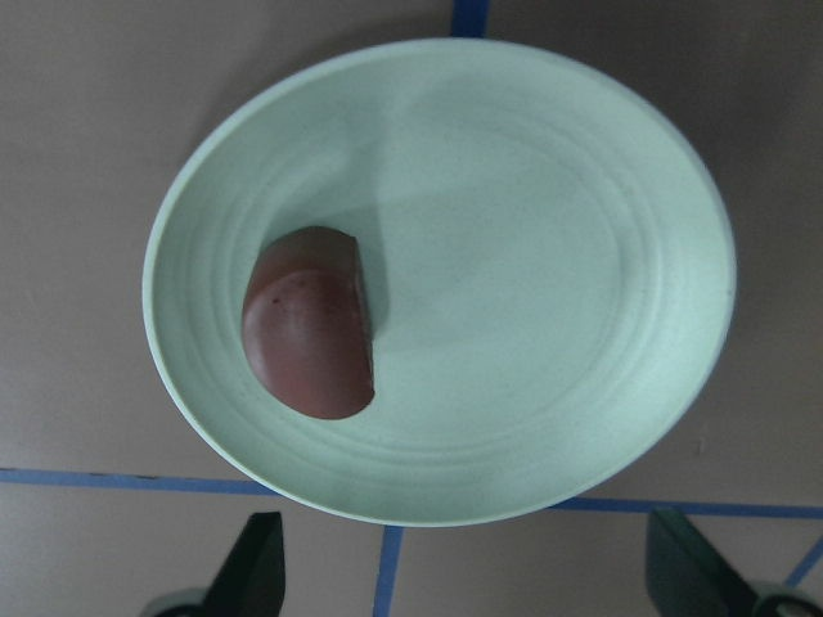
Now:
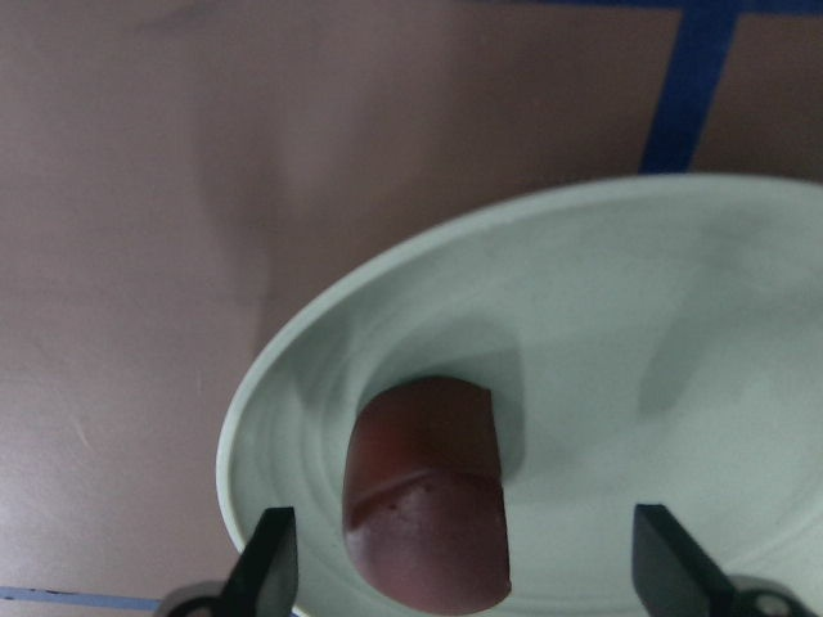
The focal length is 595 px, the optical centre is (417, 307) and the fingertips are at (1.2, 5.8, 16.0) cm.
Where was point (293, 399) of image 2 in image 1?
[204, 245]
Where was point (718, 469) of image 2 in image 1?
[537, 316]
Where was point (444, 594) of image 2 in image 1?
[318, 383]
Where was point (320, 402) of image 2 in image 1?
[227, 253]
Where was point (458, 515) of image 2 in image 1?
[324, 309]
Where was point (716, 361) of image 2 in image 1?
[521, 217]
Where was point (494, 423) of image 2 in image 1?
[361, 266]
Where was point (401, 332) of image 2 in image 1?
[287, 190]
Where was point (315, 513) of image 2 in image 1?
[226, 361]
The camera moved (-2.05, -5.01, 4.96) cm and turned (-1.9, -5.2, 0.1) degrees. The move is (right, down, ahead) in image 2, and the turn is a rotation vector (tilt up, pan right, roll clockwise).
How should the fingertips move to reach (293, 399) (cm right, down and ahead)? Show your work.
In image 1: (204, 245)
Lens distortion: small
Corrected for the turn = (204, 245) rotated by (1.9, 5.2, -0.1) degrees = (262, 227)
Disparity in y = 227 - 399 = -172 px
Pixels from centre = 227 - 307 = -80 px
Depth = (focal length · move down - pixels from centre · move ahead) / disparity = (595 · (-5.01) - (-80) · 4.96) / (-172) = (-2980.95 - (-396.8)) / (-172) = -2584.15 / (-172) = 15.0 cm
Right of the camera = (x - centre x) · depth / focal length = (293 - 417) · 15.0 / 595 = -3.1 cm
Down from the camera = (y - centre y) · depth / focal length = (399 - 307) · 15.0 / 595 = 2.3 cm
Offset = (right, down, depth) - fingertips = (-3.1, 2.3, 15.0) - (1.2, 5.8, 16.0) = (-4.3, -3.5, -1.0) cm
Is that point where the fingertips would close? no
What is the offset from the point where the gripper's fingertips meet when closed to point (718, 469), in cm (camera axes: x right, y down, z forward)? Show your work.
In image 1: (537, 316)
Lens distortion: small
Corrected for the turn = (537, 316) rotated by (1.9, 5.2, -0.1) degrees = (594, 296)
Disparity in y = 296 - 469 = -173 px
Pixels from centre = 296 - 307 = -11 px
Depth = (focal length · move down - pixels from centre · move ahead) / disparity = (595 · (-5.01) - (-11) · 4.96) / (-173) = (-2980.95 - (-54.56)) / (-173) = -2926.39 / (-173) = 16.9 cm
Right of the camera = (x - centre x) · depth / focal length = (718 - 417) · 16.9 / 595 = 8.5 cm
Down from the camera = (y - centre y) · depth / focal length = (469 - 307) · 16.9 / 595 = 4.6 cm
Offset = (right, down, depth) - fingertips = (8.5, 4.6, 16.9) - (1.2, 5.8, 16.0) = (7.3, -1.2, 0.9) cm
Is that point where the fingertips would close? no
